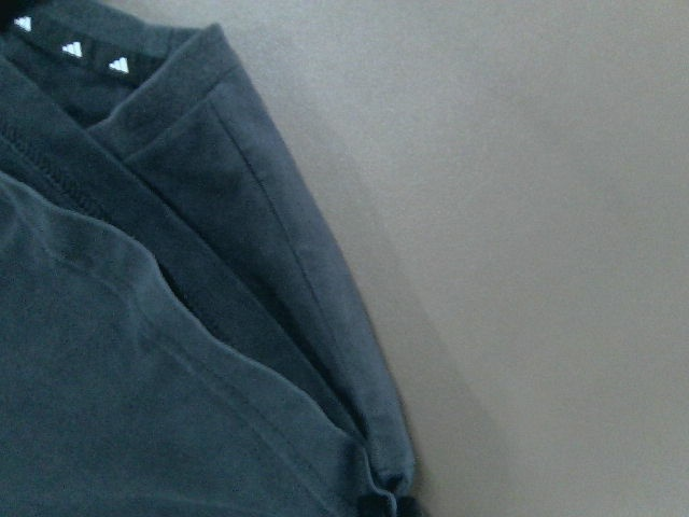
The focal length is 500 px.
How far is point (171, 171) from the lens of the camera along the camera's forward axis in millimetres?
170

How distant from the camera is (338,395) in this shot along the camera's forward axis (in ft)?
0.533

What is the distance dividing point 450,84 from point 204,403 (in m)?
0.134

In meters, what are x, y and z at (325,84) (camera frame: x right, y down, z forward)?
(-0.007, -0.059, 0.170)

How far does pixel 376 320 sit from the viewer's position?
16.7 centimetres

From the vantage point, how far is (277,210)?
0.166m

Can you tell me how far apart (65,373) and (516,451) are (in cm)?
15.6

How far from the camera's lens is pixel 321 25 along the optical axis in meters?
0.170

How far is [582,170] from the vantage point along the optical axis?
159 mm

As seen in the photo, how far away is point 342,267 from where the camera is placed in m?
0.166

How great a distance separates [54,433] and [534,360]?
16.6 centimetres

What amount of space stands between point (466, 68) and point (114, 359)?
0.508 ft

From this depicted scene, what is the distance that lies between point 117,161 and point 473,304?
129 mm

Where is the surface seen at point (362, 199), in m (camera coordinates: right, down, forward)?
(0.006, -0.019, 0.168)

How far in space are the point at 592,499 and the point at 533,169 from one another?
107 mm

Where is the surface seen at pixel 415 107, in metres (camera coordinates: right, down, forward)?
(0.023, -0.050, 0.166)

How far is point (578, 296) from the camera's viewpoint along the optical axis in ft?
0.520

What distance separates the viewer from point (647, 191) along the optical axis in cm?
15.6
